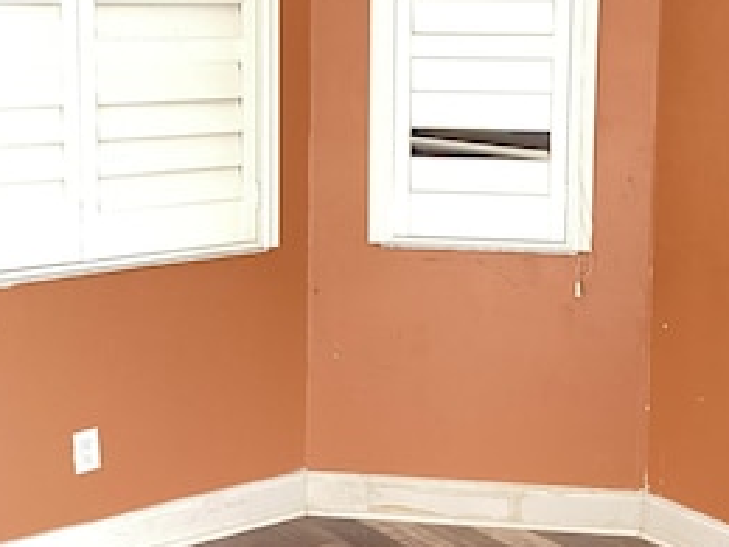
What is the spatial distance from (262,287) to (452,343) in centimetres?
60

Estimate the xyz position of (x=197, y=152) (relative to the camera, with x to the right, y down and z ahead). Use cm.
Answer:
(-47, -34, 363)

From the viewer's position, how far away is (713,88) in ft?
11.5

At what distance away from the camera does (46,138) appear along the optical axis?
3343 millimetres

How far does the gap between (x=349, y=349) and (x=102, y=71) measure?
3.80 ft

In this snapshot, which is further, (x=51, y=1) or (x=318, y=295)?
(x=318, y=295)

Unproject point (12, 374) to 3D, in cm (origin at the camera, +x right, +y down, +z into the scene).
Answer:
(-93, 26, 343)

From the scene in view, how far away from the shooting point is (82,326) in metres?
3.52

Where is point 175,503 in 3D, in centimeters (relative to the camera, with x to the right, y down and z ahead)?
(-55, 66, 382)

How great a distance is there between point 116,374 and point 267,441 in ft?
1.89

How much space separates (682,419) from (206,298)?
142cm

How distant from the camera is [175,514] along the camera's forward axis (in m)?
3.82

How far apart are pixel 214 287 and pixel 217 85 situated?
588mm

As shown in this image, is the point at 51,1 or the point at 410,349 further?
the point at 410,349

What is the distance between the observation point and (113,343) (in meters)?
3.59

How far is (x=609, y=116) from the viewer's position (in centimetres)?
369

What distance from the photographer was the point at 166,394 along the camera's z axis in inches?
147

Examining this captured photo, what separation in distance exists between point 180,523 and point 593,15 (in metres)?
1.90

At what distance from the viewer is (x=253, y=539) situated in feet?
12.8

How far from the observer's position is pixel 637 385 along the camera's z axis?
383 centimetres
